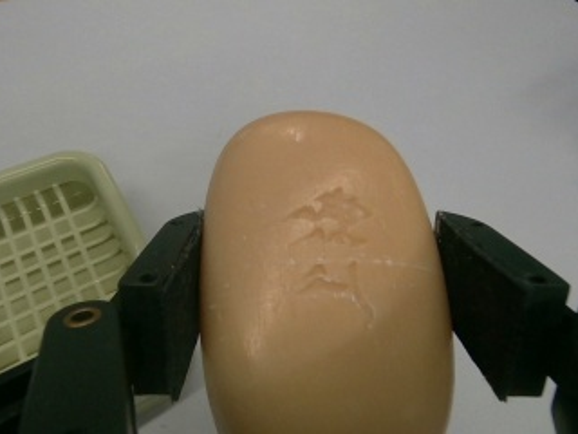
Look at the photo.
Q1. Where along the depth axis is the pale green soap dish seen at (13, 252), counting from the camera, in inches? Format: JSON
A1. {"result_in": 6.9}

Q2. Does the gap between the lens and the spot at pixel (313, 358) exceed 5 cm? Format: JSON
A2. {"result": true}

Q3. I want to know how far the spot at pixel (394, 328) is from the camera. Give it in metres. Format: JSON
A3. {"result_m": 0.075}

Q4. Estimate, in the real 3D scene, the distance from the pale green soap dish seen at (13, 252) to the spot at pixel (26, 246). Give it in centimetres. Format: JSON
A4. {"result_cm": 0.6}

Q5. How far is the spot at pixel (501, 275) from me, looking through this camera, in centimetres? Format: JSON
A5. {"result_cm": 7.2}

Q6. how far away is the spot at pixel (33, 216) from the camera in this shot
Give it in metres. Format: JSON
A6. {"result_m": 0.186}

